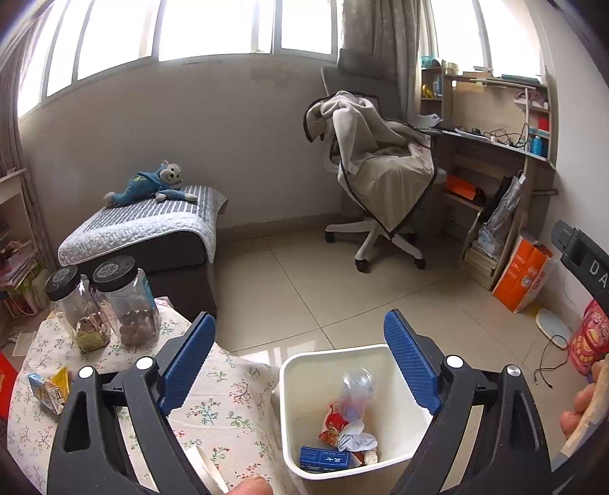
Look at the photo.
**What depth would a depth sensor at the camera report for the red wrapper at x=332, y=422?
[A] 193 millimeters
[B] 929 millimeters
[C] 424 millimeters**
C

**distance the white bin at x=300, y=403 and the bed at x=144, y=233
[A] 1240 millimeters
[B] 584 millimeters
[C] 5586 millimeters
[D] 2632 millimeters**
B

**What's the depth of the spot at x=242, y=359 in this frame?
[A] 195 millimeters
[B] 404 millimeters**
B

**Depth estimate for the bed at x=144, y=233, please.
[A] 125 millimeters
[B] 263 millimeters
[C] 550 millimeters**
C

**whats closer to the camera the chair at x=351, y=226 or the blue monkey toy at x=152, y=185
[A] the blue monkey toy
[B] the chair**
A

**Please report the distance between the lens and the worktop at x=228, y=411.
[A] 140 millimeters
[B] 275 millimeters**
B

